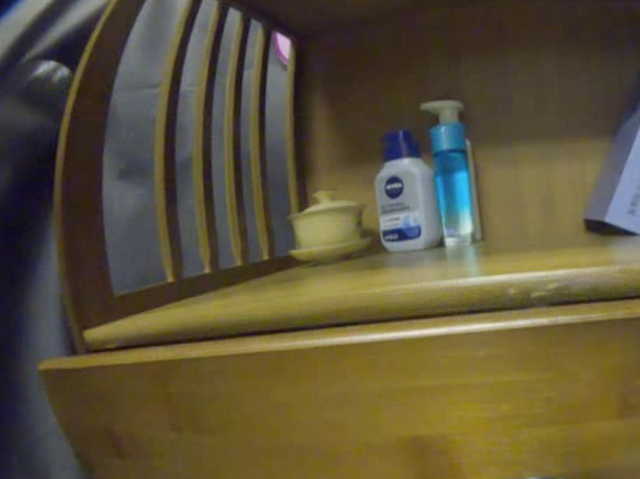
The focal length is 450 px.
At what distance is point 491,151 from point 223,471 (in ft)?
1.553

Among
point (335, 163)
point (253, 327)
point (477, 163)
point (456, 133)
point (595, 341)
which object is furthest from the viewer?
point (335, 163)

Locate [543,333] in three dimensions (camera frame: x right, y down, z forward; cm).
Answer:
(6.7, 3.2, 12.1)

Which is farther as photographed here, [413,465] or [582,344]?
[413,465]

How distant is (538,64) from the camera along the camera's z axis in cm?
48.2

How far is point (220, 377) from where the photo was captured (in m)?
0.175

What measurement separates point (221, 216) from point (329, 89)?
252mm

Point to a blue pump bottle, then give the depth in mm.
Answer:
(451, 174), 456 mm

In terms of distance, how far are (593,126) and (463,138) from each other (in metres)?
0.166

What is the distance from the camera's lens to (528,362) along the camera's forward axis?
12.2 cm

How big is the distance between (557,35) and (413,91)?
0.644ft

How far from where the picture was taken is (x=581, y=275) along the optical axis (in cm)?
13.5

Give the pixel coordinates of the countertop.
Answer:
(480,276)

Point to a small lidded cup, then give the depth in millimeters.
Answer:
(328, 222), 480 millimeters

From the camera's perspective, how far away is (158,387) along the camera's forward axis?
194 mm

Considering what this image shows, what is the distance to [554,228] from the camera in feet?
1.565

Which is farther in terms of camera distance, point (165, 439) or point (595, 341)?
point (165, 439)

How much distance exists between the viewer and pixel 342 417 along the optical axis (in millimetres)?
150

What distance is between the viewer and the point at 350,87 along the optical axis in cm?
58.4

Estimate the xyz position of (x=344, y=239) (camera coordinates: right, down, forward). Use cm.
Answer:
(2.7, 0.1, 48.5)
